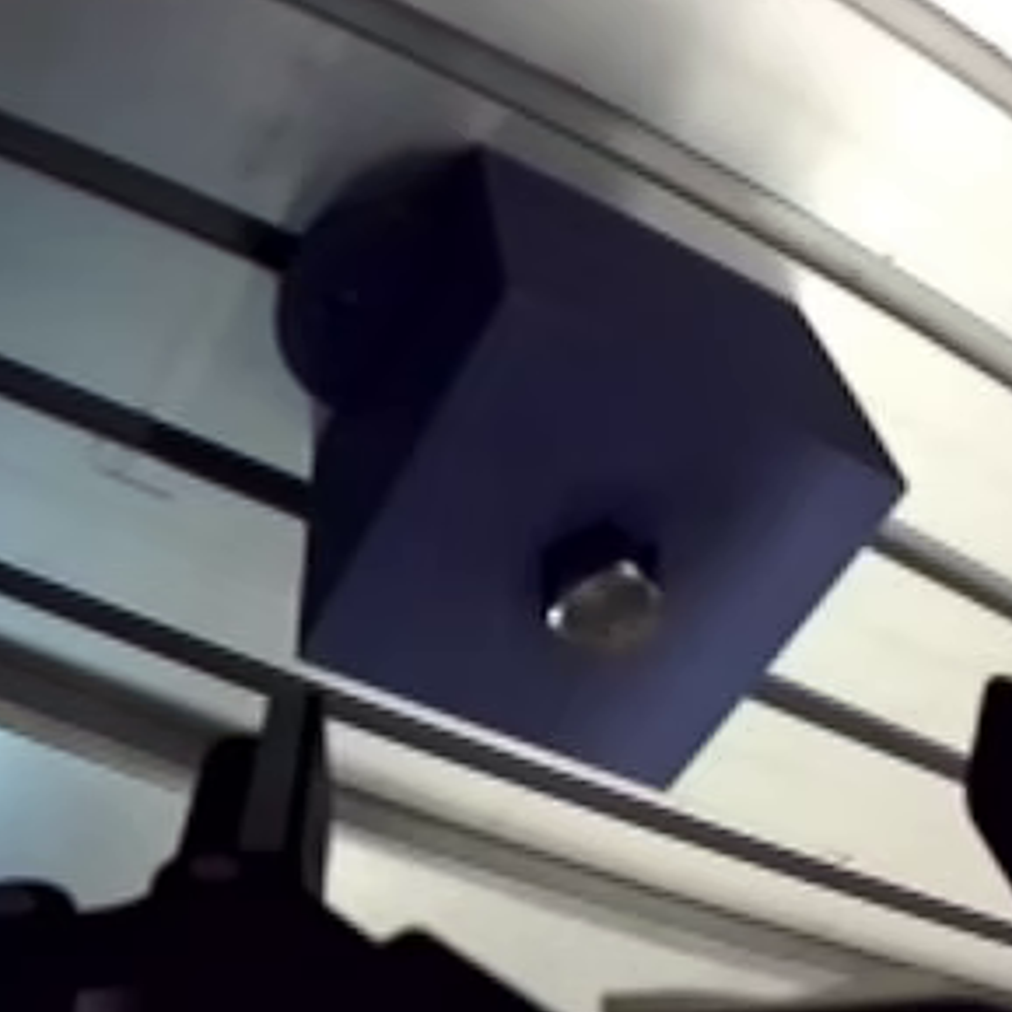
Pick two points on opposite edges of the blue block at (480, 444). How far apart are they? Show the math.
Actual size ≈ 11.1 cm
Opposite edges: (280, 344), (813, 610)
Size in pixels = √((813 − 280)² + (610 − 344)²) = 596 px
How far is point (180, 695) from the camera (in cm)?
32.1
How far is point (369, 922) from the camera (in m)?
0.36
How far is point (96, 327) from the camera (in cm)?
26.5
